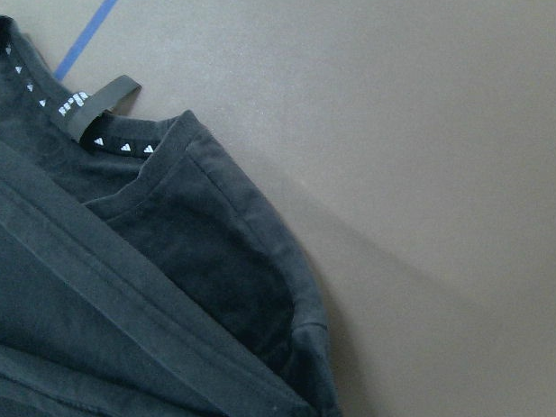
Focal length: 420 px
Query: Is it the spot at pixel (46, 46) or the spot at pixel (41, 355) that's farther from the camera?
Result: Probably the spot at pixel (46, 46).
Query: how far between the spot at pixel (380, 119) and the spot at pixel (295, 104)
Report lengths in centimeters.
Result: approx 4.9 cm
Query: Depth-wise, which is further back, the spot at pixel (77, 167) or the spot at pixel (380, 119)?
Result: The more distant is the spot at pixel (77, 167).
Query: How far off is the spot at pixel (295, 104) from whoever took this picture? Report lengths in centimeters.
Result: That's 24.0 cm.
Query: How much distance separates the camera from the spot at pixel (13, 80)? Report lengths in centimeters.
Result: Maybe 29.9 cm.
Query: I'd like the distance from the camera to the spot at pixel (314, 319). Report lengths in centimeters.
Result: That's 20.3 cm.
